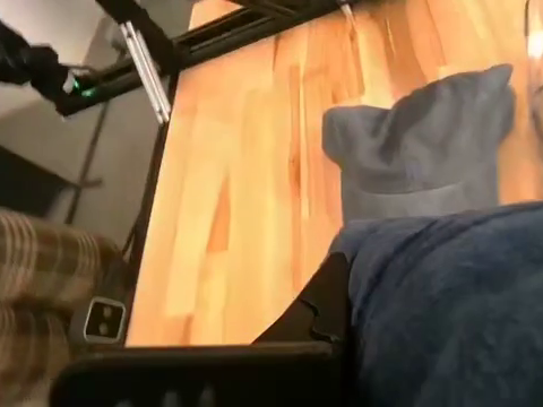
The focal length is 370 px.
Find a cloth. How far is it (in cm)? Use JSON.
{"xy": [411, 150], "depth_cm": 32.0}
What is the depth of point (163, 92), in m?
0.61
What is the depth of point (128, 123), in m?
2.21
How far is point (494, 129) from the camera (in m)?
0.34
